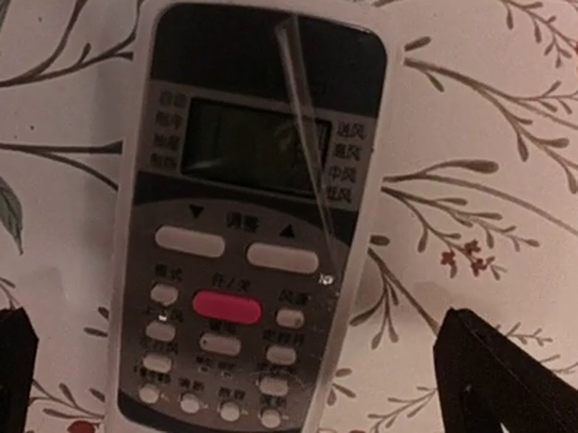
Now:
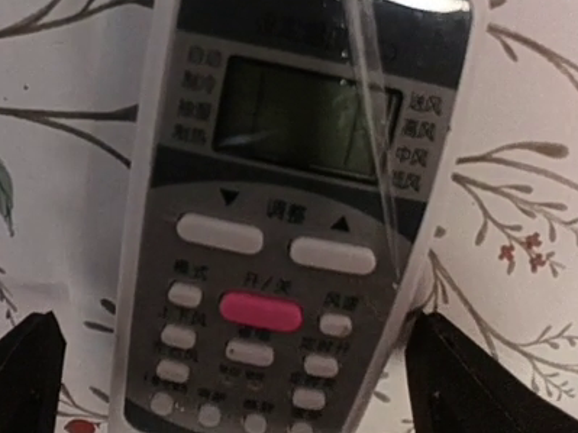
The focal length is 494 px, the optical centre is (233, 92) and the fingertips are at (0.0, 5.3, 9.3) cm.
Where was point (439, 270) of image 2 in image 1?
[387, 274]
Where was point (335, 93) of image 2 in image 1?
[276, 125]
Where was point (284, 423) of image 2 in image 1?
[255, 409]
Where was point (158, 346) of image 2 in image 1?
[144, 340]
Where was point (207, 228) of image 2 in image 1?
[180, 236]
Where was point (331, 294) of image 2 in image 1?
[284, 291]
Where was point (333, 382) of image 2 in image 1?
[293, 370]
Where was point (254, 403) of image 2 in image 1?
[227, 391]
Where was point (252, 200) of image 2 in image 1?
[215, 213]
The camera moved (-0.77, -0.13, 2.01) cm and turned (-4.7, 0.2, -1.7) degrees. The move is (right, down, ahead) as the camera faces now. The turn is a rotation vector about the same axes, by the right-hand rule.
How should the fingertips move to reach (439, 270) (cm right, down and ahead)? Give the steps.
In image 1: (387, 274)
Lens distortion: too large to triangulate
Estimated depth ≈ 9.3 cm
Right of the camera ≈ 4.3 cm
Down from the camera ≈ 3.7 cm
From the fingertips = (right, down, depth) − fingertips = (4.3, 3.7, 9.3) − (0.0, 5.3, 9.3) = (4.3, -1.6, 0.0) cm
Would the fingertips close on that exact spot? maybe
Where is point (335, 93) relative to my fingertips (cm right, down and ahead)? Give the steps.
In image 1: (276, 125)
Lens distortion: small
Without the rotation = (276, 125) rotated by (4.7, -0.2, 1.7) degrees = (274, 86)
Parallax in x = 274 − 335 = -61 px
Pixels from centre = 274 − 233 = 41 px
Depth = (focal length × move right − pixels from centre × move ahead) / parallax = (494 × (-0.77) − 41 × 2.01) / (-61) = (-380.38 − 82.41) / (-61) = -462.79 / (-61) = 7.6 cm
Right of the camera = (x − centre x) × depth / focal length = (335 − 233) × 7.6 / 494 = 1.6 cm
Down from the camera = (y − centre y) × depth / focal length = (93 − 92) × 7.6 / 494 = 0.0 cm
From the fingertips = (right, down, depth) − fingertips = (1.6, 0.0, 7.6) − (0.0, 5.3, 9.3) = (1.6, -5.3, -1.7) cm
Would the fingertips close on that exact spot? no
